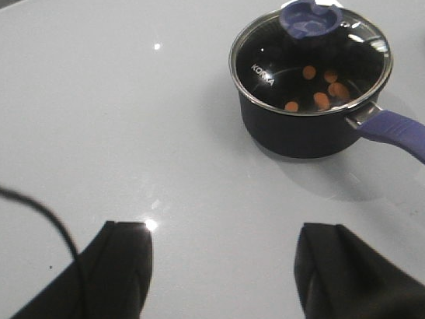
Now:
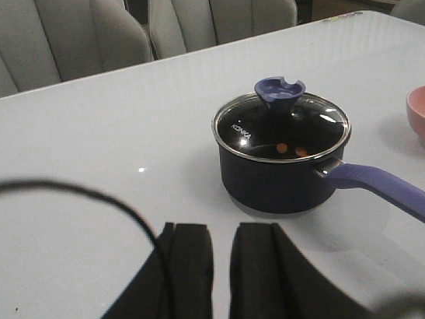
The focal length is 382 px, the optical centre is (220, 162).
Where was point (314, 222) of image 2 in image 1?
[342, 166]
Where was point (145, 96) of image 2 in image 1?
[150, 2]
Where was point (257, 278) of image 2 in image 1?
on the gripper
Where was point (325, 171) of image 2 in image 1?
[359, 122]
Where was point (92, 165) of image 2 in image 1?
[102, 98]
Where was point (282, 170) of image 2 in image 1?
[310, 122]
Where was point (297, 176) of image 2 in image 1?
[326, 126]
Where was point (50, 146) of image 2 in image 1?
[55, 75]
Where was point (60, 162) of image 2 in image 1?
[69, 95]
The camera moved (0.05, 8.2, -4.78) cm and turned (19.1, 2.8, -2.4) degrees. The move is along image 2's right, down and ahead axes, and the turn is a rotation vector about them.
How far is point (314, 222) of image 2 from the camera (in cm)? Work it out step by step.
Match in image 1: (342, 166)
Lens distortion: small
Without the rotation = (342, 166) rotated by (-19.1, -2.8, 2.4) degrees = (326, 303)
Disparity in y = 303 − 222 = 81 px
Pixels from centre = 303 − 162 = 141 px
Depth = (focal length × move down − pixels from centre × move ahead) ÷ disparity = (382 × 8.2 − 141 × (-4.78)) ÷ 81 = (3132.4 − (-673.98)) ÷ 81 = 3806.38 ÷ 81 = 47.0 cm
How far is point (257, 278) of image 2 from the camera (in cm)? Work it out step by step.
Match in image 1: it moves with the camera, so can't triangulate
Estimated depth ≈ 9.4 cm
